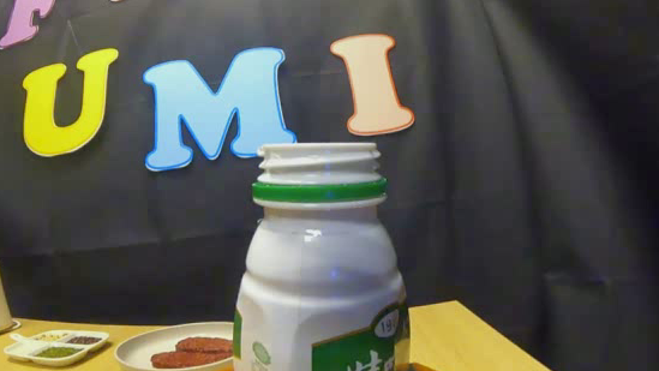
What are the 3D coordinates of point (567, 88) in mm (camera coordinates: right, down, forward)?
(507, -250, 713)

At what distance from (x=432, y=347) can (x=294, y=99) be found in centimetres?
72.0

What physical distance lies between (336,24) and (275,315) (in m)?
1.035

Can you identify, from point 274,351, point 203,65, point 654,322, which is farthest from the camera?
point 203,65

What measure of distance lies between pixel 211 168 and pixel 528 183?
733mm

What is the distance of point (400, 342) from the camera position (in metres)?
0.106

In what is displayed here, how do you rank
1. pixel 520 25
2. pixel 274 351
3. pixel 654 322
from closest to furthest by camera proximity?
pixel 274 351 < pixel 654 322 < pixel 520 25

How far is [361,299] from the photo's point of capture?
9.7 cm

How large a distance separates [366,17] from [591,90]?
0.621m

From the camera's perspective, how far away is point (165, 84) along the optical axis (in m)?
0.932

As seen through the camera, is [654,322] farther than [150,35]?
No

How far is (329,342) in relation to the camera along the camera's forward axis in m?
0.094

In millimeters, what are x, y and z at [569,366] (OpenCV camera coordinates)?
(507, 423, 627)

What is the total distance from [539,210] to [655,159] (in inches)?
11.87

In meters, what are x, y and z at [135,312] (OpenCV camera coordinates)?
(-0.492, 0.358, 0.856)

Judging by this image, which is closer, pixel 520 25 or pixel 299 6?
pixel 520 25

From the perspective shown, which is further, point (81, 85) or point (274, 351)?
point (81, 85)

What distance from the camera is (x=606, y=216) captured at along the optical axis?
0.636m

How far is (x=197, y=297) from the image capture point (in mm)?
864

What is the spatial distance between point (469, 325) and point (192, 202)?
0.679 metres

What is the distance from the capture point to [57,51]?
97.0cm

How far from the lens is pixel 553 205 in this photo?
73.5 centimetres

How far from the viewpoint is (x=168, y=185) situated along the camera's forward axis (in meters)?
0.897
